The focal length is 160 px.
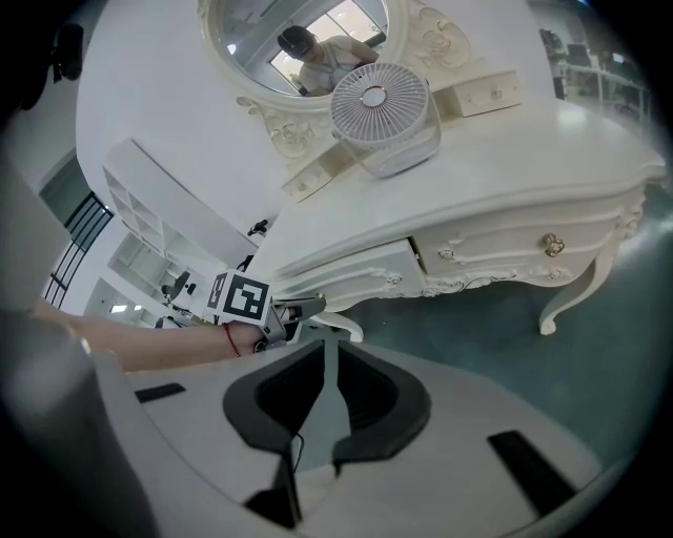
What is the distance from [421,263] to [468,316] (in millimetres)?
696

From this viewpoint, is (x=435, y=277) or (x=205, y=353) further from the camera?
(x=435, y=277)

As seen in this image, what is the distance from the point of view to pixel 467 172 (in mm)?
148

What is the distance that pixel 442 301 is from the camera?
765 mm

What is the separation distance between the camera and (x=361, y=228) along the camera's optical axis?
0.22m

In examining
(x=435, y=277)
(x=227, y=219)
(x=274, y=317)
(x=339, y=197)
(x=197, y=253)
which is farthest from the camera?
(x=197, y=253)

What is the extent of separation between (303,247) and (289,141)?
1.374ft

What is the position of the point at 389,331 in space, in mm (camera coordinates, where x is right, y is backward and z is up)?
(316, -858, -381)

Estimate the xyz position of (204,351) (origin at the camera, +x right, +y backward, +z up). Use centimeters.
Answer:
(-17.6, -16.4, -11.6)

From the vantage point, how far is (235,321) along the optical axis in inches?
7.77

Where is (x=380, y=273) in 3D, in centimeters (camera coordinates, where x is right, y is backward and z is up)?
(7.1, -24.4, -1.2)

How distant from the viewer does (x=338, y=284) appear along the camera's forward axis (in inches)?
11.67

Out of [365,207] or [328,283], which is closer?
[365,207]

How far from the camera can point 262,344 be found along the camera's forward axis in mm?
209

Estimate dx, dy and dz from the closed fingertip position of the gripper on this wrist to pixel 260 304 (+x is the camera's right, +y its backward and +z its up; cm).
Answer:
(-9.6, -9.8, 0.0)

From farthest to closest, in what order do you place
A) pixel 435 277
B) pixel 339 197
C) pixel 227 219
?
1. pixel 227 219
2. pixel 339 197
3. pixel 435 277

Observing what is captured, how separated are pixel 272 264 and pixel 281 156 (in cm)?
43.6

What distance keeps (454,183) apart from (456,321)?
793 millimetres

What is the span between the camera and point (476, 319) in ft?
1.99

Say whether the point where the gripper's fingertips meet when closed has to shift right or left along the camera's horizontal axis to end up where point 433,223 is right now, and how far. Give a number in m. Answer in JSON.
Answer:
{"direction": "right", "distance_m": 0.119}

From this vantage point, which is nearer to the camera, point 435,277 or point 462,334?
point 435,277

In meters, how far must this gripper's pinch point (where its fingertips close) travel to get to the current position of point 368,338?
0.92

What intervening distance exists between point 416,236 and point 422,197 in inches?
2.20

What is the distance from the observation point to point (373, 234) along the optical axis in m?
0.20

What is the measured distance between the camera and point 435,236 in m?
0.20

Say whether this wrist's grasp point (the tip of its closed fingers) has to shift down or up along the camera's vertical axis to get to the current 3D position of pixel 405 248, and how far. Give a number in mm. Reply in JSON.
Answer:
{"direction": "up", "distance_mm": 76}

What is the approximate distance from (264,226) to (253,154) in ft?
1.31
